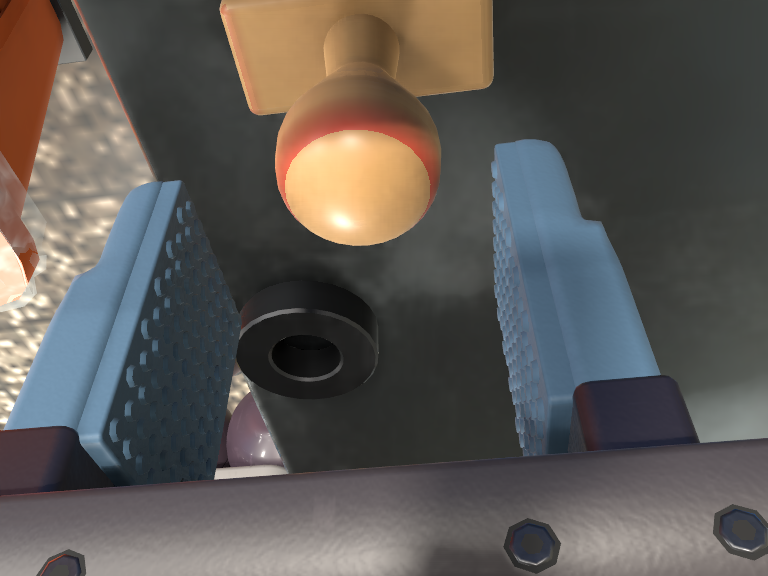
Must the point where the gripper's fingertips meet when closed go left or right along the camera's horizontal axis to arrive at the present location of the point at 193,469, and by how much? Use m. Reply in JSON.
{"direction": "left", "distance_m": 0.024}

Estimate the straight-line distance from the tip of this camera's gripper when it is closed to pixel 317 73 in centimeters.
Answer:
5.7

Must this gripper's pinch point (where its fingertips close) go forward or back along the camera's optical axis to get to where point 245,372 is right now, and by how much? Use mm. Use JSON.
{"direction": "forward", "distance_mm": 124}

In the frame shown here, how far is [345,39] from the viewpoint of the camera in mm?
152

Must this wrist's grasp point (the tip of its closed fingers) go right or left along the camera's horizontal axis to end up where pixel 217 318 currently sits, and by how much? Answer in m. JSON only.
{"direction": "left", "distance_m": 0.025}

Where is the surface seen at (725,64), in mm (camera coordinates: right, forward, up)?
(91, 185, 59)

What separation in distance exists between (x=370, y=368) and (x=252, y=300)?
4.9 cm

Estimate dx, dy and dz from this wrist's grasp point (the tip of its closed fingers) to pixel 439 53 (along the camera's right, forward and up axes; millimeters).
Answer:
(19, 33, 47)

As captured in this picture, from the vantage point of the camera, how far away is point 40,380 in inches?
3.55

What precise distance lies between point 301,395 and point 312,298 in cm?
4.9

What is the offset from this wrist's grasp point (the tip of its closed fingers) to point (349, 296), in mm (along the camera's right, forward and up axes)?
(-6, 112, -12)

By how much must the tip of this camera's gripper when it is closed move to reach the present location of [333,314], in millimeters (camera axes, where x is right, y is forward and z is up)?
(-11, 102, -18)

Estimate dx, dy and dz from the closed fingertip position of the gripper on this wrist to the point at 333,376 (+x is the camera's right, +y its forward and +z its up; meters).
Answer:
(-0.013, 0.126, -0.041)

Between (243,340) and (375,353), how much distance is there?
0.047 meters

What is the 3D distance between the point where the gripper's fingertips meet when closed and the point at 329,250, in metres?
0.102

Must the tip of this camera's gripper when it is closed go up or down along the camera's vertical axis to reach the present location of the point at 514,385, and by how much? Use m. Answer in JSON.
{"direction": "down", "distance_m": 0.025}

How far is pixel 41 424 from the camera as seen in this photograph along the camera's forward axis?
0.279 ft

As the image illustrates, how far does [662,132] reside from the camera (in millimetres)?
200

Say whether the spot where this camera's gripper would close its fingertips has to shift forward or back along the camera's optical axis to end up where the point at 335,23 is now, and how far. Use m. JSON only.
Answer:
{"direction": "forward", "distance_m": 0.027}

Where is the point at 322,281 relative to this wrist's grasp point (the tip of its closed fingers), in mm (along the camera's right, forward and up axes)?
(-16, 111, -6)
